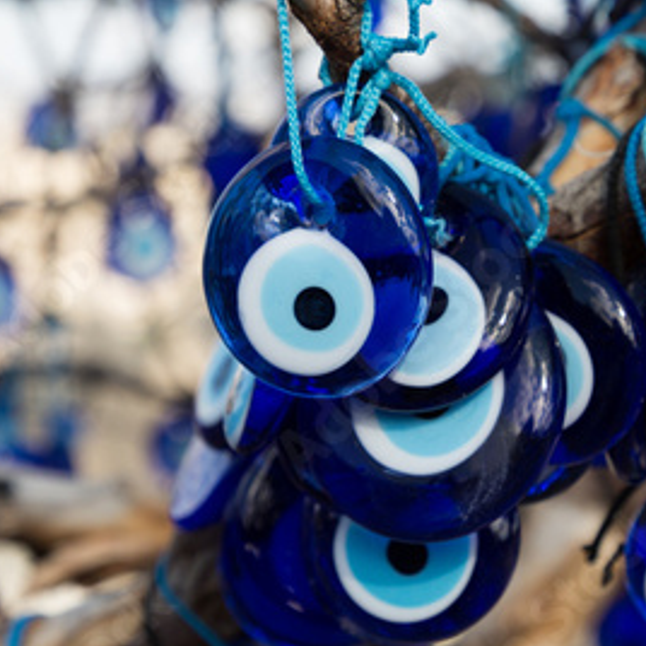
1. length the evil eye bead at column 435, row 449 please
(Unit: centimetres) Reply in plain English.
The real-world length of the evil eye bead at column 435, row 449 comes to approximately 6.6 centimeters.
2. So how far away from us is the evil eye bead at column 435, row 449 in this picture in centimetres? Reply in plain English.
The distance from the camera to the evil eye bead at column 435, row 449 comes out to 41.8 centimeters.
